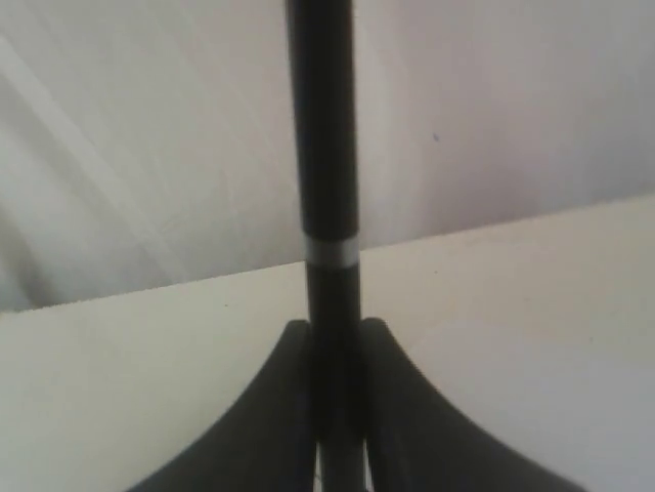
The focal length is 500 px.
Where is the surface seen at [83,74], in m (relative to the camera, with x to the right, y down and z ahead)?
(-0.394, -0.244, 0.826)

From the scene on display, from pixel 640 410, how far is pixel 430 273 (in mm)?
266

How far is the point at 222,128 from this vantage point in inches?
31.48

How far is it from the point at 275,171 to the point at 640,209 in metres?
0.503

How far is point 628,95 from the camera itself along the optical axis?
0.567 metres

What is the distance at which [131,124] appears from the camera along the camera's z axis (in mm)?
859

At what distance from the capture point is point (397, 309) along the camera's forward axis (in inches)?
22.21

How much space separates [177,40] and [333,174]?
72.8 centimetres

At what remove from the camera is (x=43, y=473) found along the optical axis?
582 millimetres

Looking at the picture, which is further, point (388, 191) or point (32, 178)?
point (32, 178)

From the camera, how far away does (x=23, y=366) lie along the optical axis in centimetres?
87.0

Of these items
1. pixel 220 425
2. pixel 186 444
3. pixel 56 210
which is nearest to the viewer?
pixel 220 425

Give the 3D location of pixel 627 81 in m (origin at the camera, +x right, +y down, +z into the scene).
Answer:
(0.331, -0.157, 0.560)

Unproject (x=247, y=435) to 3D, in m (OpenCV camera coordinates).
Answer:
(-0.011, 0.030, 0.074)

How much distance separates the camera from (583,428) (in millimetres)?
364

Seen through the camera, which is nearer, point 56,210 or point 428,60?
point 428,60

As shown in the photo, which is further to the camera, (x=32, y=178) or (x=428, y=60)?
(x=32, y=178)

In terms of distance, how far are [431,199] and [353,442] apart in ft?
2.135

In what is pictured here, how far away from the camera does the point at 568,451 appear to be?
1.166ft

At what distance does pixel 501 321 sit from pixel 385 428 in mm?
439

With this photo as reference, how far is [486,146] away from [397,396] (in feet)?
2.035

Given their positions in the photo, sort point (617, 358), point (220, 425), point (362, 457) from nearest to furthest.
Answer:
1. point (220, 425)
2. point (362, 457)
3. point (617, 358)

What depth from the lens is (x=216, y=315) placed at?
0.727 meters
